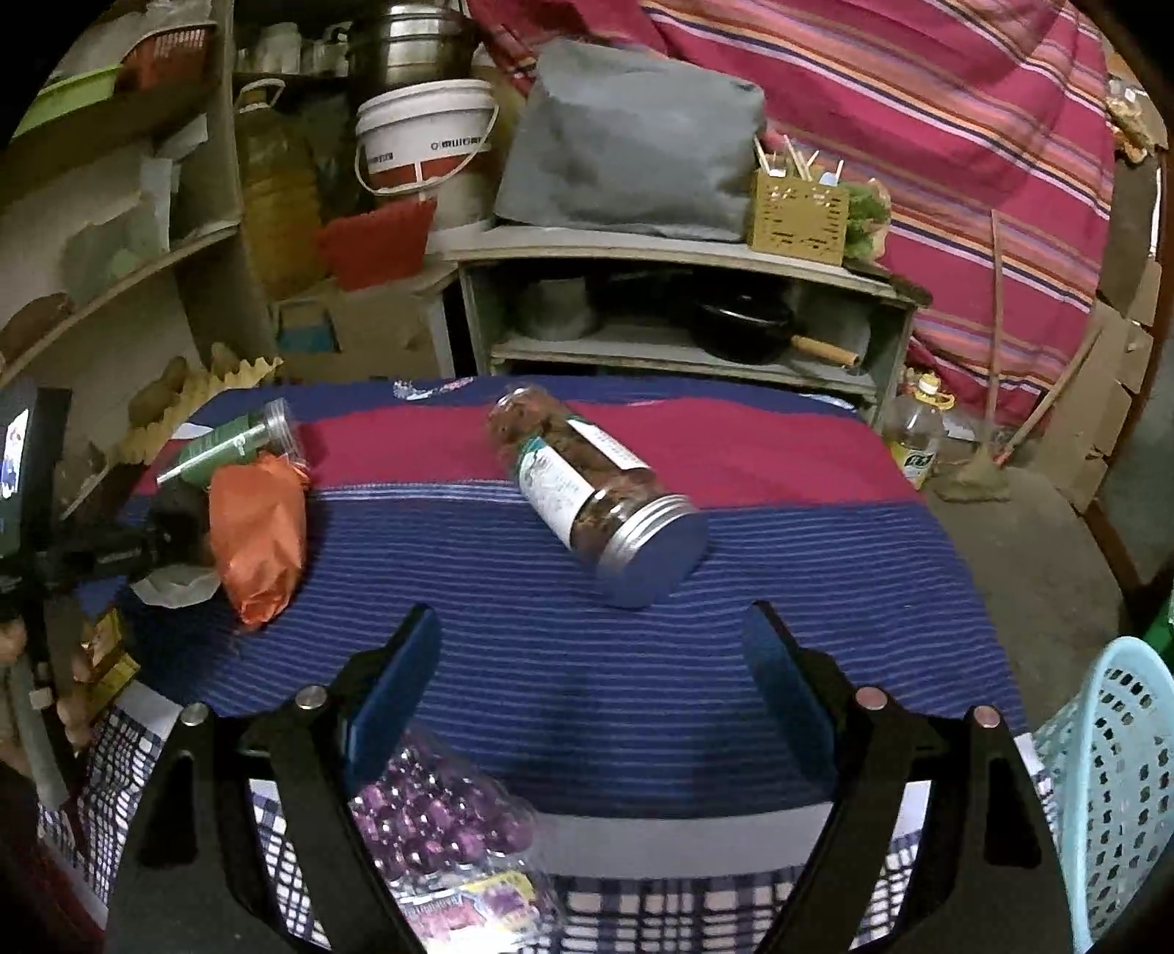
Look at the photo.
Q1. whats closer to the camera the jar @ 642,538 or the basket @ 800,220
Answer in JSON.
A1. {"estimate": "jar"}

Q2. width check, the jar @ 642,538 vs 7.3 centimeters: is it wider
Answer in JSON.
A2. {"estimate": false}

